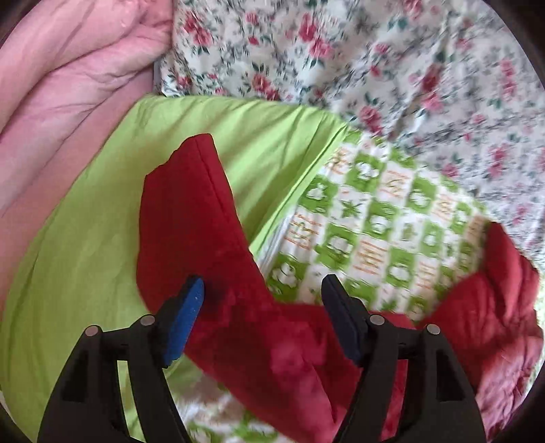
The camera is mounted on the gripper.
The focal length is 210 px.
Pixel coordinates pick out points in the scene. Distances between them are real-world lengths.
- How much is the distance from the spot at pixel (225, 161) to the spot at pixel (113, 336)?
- Around 22.5 cm.
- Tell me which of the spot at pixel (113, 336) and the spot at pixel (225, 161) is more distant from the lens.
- The spot at pixel (225, 161).
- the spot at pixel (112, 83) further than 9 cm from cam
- Yes.
